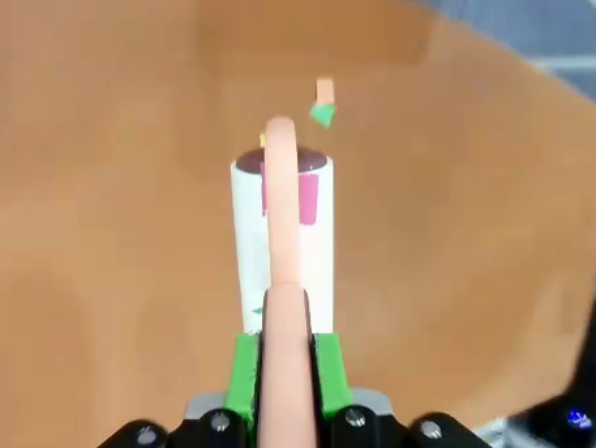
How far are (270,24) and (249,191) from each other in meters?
0.29

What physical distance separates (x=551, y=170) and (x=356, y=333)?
0.43 metres

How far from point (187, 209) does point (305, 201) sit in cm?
24.1

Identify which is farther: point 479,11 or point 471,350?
point 479,11

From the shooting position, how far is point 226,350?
1.423 ft

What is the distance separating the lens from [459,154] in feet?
1.83

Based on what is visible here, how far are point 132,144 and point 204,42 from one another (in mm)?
107

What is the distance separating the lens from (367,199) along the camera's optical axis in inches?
19.38

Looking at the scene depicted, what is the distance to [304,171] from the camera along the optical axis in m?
0.17

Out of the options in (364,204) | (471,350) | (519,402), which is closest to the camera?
(364,204)

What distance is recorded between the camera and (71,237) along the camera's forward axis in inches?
13.65

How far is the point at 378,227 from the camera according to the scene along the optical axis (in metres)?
0.51

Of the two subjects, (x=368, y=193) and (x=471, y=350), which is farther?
(x=471, y=350)

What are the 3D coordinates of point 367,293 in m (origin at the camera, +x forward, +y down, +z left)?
(0.512, 0.075, -0.076)

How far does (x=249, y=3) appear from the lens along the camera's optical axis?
395 millimetres

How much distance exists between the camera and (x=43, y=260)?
1.107ft

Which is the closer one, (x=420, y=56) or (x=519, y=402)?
(x=420, y=56)

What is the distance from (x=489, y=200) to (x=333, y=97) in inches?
11.21

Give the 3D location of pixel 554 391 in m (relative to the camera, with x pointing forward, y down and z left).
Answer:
(0.837, 0.340, -0.534)

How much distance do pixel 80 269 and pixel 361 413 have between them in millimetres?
312

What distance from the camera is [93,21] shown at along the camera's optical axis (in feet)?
1.08

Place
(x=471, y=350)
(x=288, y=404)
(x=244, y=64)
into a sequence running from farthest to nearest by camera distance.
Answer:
(x=471, y=350), (x=244, y=64), (x=288, y=404)

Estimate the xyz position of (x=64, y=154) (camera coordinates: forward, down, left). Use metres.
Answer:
(0.336, -0.055, 0.181)
